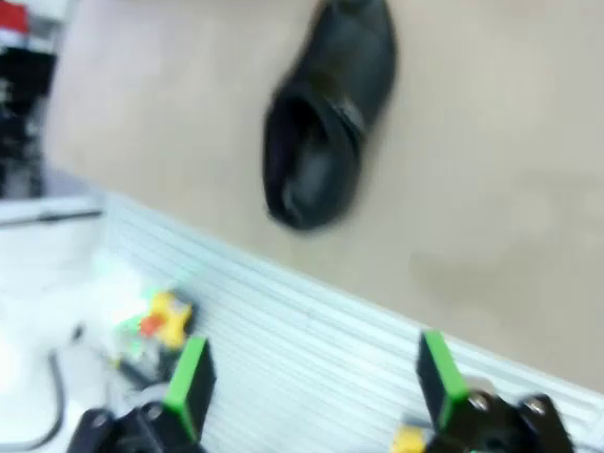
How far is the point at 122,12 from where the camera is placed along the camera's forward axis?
0.511m

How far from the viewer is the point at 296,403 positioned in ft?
2.035

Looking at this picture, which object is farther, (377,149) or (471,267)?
(377,149)

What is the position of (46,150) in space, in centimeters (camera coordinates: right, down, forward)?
(-52.3, -15.7, 65.3)

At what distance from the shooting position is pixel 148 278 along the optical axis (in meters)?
0.741

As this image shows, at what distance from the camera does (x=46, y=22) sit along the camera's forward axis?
188.5cm

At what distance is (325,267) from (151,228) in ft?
1.482

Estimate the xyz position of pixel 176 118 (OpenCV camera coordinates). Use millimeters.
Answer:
(-167, -144, 478)

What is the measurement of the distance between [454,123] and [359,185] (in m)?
0.113

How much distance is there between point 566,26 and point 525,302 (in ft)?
0.891

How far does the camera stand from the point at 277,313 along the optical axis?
61.1 cm

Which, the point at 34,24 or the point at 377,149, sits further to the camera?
the point at 34,24

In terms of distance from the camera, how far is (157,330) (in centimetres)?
63.0

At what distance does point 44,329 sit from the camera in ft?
1.744

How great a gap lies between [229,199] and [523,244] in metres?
0.328

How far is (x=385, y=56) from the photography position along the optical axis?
32.5cm

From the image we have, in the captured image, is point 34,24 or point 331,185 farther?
point 34,24

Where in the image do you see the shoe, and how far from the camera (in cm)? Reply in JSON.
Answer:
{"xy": [330, 104], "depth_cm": 29.7}
